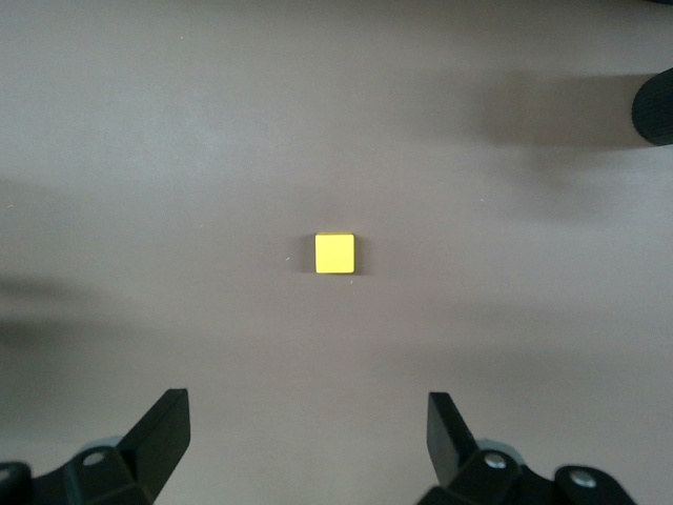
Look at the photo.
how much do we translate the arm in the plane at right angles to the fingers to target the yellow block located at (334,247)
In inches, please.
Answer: Right 0.3 inches, then up 1.0 inches
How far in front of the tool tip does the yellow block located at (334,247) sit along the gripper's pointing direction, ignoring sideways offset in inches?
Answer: 14.6 inches
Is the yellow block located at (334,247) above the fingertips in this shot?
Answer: Yes
